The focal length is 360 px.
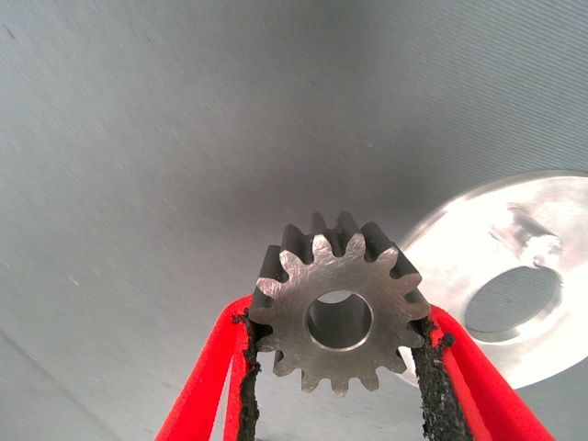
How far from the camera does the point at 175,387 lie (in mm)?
186

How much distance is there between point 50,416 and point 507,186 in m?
0.249

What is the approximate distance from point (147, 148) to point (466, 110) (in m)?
0.114

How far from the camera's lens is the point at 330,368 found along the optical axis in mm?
85

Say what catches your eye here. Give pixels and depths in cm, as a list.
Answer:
- gear [339, 317]: 9.2 cm
- plate [478, 240]: 14.7 cm

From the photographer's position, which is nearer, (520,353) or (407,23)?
(407,23)

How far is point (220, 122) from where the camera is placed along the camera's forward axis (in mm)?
122

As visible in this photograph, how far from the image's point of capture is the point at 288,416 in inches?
8.18

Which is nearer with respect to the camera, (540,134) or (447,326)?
(447,326)

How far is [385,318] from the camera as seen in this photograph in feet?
0.265

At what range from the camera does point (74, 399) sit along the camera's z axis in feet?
0.604

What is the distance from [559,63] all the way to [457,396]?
0.119 metres

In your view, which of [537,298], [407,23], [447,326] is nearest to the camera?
[447,326]

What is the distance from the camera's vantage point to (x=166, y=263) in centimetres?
14.8

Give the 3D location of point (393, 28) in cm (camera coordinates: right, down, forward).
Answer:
(3.0, -6.2, 11.2)

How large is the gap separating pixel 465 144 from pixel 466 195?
20 mm

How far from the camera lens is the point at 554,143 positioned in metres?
0.136

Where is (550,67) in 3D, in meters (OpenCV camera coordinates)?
(0.087, -0.054, 0.122)
